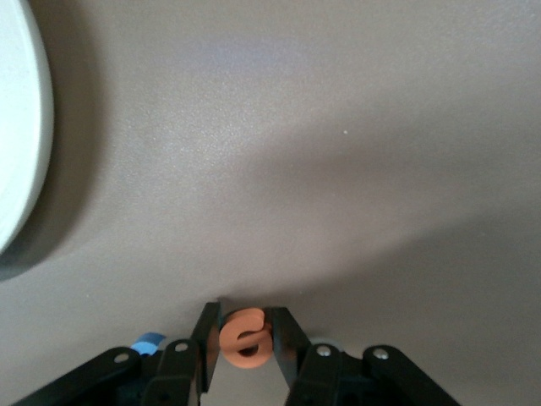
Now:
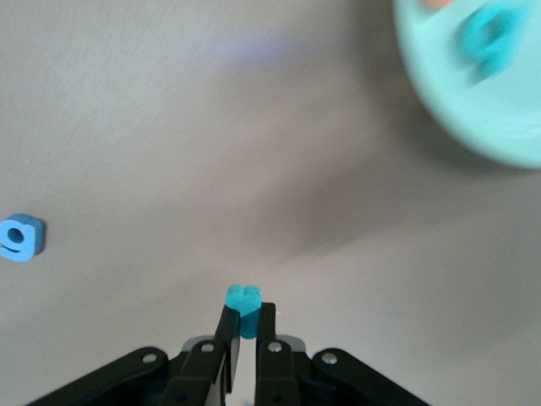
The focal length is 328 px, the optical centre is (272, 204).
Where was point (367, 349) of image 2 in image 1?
out of view
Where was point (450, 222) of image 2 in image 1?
out of view
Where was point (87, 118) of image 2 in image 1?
[286, 240]
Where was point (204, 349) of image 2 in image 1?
on the gripper
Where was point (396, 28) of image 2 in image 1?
out of view
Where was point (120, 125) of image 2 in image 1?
[324, 255]
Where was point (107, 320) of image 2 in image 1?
out of view
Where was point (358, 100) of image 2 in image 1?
out of view
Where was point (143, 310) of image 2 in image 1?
out of view
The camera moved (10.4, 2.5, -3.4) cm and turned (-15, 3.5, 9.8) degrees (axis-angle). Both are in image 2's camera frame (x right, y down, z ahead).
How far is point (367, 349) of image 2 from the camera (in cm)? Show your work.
Match in image 1: out of view, so can't triangulate
Depth ~ 26.5 cm
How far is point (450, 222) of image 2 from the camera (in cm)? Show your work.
Match in image 1: out of view, so can't triangulate
Depth ~ 21.6 cm
